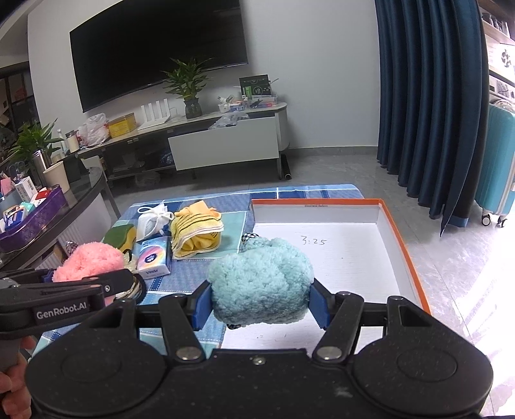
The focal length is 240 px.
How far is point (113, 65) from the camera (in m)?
1.192
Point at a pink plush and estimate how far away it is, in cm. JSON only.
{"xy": [93, 258], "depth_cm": 15.0}
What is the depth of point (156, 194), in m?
1.470
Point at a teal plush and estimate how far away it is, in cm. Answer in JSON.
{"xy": [261, 284], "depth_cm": 11.5}
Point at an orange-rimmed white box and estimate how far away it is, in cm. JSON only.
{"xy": [351, 240], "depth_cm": 35.3}
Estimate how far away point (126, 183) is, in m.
1.609
